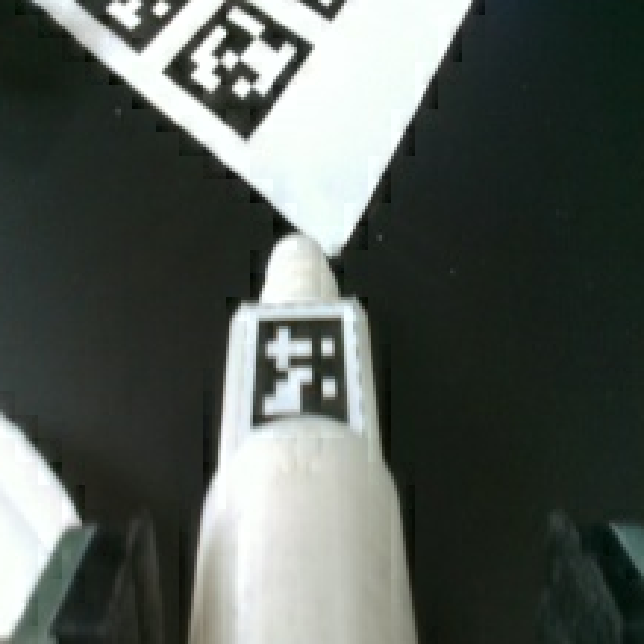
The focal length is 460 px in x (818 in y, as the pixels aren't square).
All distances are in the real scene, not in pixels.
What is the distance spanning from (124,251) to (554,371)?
141 millimetres

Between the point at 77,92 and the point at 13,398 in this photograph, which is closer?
the point at 13,398

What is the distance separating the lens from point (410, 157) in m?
0.179

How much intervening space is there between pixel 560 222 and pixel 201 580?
14.4cm

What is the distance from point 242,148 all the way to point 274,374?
3.73 inches

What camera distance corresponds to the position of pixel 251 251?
0.522ft

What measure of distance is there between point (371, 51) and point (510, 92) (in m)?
0.060

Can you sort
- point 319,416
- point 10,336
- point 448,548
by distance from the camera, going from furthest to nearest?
point 10,336, point 448,548, point 319,416

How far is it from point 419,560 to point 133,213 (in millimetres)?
117

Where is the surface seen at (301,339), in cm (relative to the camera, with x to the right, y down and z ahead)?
(-0.5, 0.2, 10.3)

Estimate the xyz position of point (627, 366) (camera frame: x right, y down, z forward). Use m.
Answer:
(0.095, 0.008, 0.143)

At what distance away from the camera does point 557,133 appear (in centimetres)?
18.6

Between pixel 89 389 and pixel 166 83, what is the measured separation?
0.288 ft

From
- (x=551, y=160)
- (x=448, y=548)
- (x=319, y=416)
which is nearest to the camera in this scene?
(x=319, y=416)

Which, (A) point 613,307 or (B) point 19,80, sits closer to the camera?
(A) point 613,307

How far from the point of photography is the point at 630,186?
175mm

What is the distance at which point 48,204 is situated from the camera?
0.167m

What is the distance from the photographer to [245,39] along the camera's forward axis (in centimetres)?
20.7

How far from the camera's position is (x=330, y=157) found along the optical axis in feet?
0.585

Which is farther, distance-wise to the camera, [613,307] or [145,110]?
[145,110]

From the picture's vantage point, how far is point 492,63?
0.669 ft

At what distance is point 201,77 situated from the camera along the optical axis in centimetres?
19.6

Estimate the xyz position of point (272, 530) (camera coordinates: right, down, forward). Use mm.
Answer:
(-8, 19, 77)
